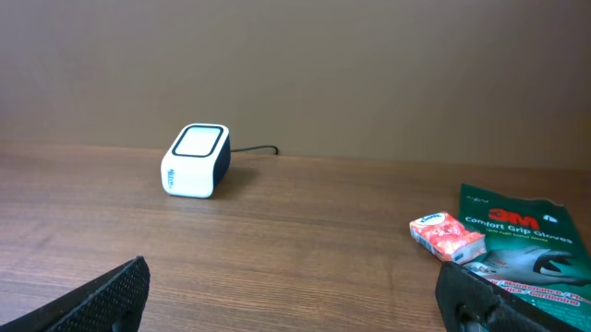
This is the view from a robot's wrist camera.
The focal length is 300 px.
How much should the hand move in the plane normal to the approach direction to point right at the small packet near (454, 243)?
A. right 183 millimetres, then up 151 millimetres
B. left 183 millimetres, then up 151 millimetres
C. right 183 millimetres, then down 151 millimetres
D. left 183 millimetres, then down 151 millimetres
C. right 183 millimetres, then down 151 millimetres
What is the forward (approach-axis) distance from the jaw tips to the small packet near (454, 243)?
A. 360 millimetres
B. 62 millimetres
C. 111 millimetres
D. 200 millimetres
D. 200 millimetres
